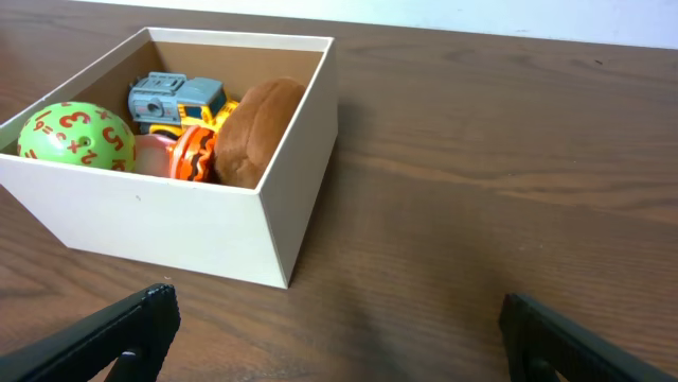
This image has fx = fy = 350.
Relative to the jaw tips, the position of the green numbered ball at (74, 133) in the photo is higher.
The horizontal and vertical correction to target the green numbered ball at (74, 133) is 16.6cm to the left and 1.4cm up.
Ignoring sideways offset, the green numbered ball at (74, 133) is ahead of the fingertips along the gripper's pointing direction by 13.7cm.
